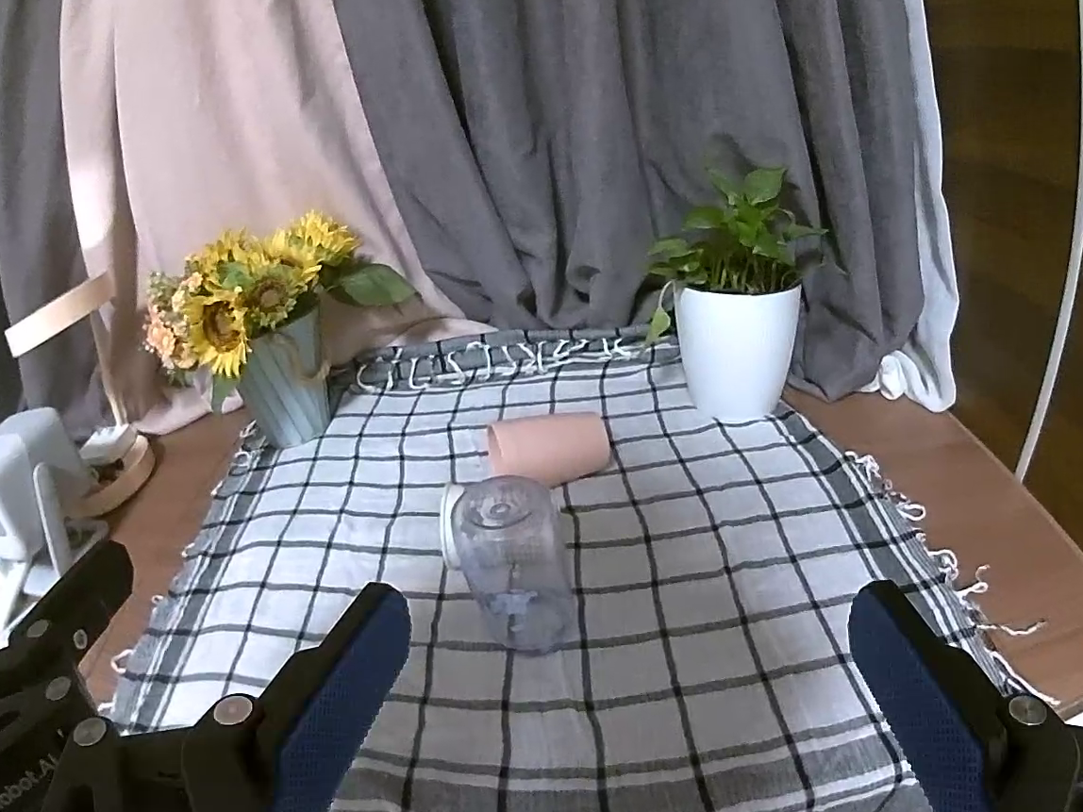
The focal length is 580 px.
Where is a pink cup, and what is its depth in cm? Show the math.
Position in the image: (550, 449)
Opposite edges: (545, 415), (552, 486)
Span in the image = √((552 − 545)² + (486 − 415)²) = 71 px
Physical span ≈ 6.8 cm
Depth = focal length × physical span / span in the image = 580 × 6.8 / 71 = 55.5 cm
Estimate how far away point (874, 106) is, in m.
0.52
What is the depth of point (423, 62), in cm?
54.5
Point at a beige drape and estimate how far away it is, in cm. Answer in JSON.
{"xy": [208, 96], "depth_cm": 51.9}
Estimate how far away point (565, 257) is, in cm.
74.9
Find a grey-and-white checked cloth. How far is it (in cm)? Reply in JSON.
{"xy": [707, 730], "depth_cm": 33.5}
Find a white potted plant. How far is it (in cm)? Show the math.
Position in the image: (733, 266)
Opposite edges: (650, 267), (799, 306)
Span in the image = √((799 − 650)² + (306 − 267)²) = 154 px
Physical span ≈ 16.3 cm
Depth = focal length × physical span / span in the image = 580 × 16.3 / 154 = 61.4 cm
